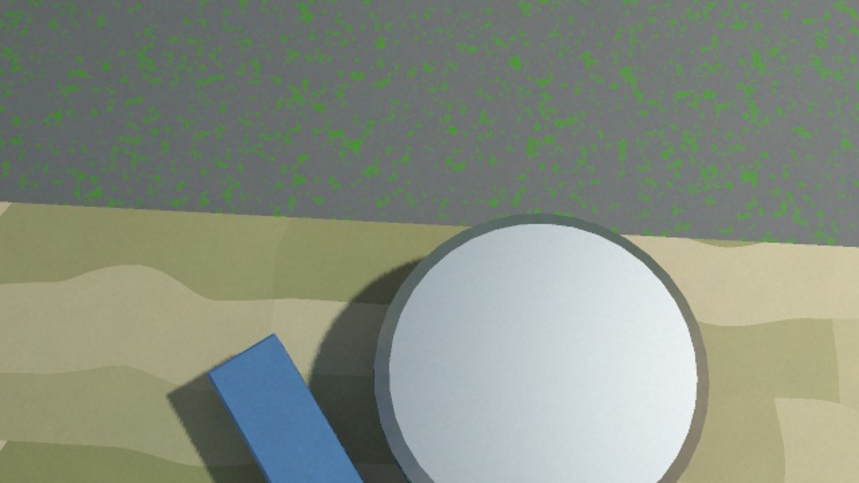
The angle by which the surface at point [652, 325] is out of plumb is 90°.
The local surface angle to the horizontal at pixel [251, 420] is 0°.
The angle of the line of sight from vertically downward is 15°.
